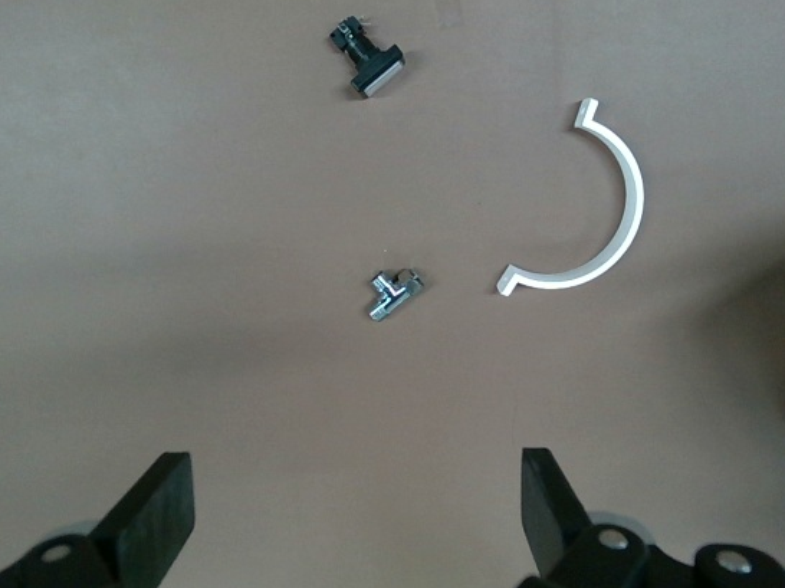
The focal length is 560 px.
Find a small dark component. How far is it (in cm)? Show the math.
Pixel: (377, 65)
Edges: (339, 25), (387, 81)
Size in pixels = sqrt((387 - 339)^2 + (81 - 25)^2) = 74 px
True size: about 6.4 cm
Depth = focal length * true size / size in pixels = 560 * 6.4 / 74 = 48.4 cm
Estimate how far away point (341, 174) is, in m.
0.517
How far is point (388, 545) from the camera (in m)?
0.599
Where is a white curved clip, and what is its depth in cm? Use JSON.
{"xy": [513, 275], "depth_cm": 52.3}
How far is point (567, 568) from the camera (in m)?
0.097
